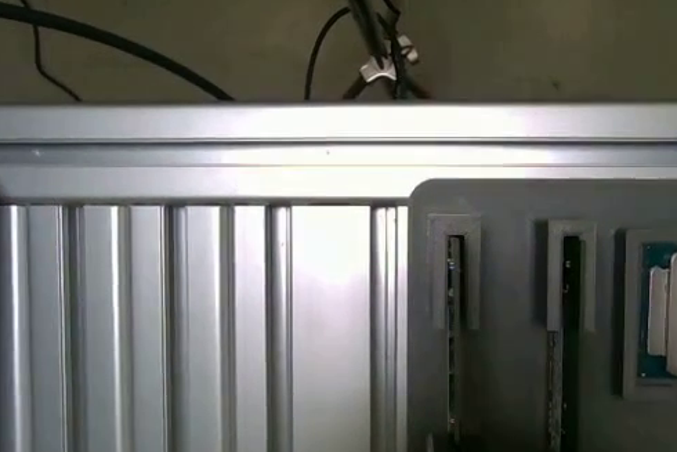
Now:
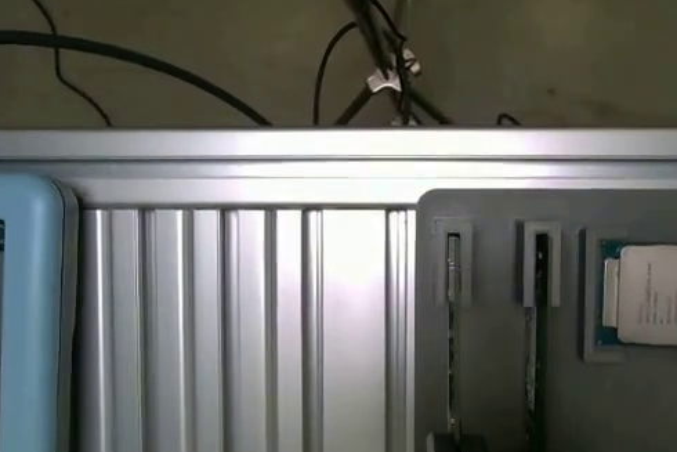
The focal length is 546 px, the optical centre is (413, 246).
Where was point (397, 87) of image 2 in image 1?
[392, 76]
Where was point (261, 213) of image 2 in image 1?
[216, 210]
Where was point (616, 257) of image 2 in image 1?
[665, 266]
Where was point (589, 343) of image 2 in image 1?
[629, 375]
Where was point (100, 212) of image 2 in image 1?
[15, 208]
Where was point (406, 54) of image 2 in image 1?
[403, 41]
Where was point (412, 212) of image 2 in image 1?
[404, 208]
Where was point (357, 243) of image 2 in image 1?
[335, 248]
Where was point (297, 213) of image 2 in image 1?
[260, 210]
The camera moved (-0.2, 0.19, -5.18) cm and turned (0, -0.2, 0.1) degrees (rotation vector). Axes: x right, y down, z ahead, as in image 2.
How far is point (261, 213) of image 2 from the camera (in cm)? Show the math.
In image 1: (216, 210)
Lens distortion: small
Without the rotation = (216, 210) rotated by (0, 0.2, -0.1) degrees = (218, 210)
Shift in x = 218 − 261 = -43 px
Pixels from centre = 218 − 413 = -195 px
Depth = (focal length × move right − pixels from centre × move ahead) ÷ shift = (546 × (-0.2) − (-195) × (-5.18)) ÷ (-43) = (-109.2 − 1010.1) ÷ (-43) = -1119.3 ÷ (-43) = 26.0 cm
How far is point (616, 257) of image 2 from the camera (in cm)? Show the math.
In image 1: (665, 266)
Lens distortion: small
Without the rotation = (665, 266) rotated by (0, 0.2, -0.1) degrees = (667, 266)
Shift in x = 667 − 616 = 51 px
Pixels from centre = 667 − 413 = 254 px
Depth = (focal length × move right − pixels from centre × move ahead) ÷ shift = (546 × (-0.2) − 254 × (-5.18)) ÷ 51 = (-109.2 − (-1315.72)) ÷ 51 = 1206.52 ÷ 51 = 23.7 cm
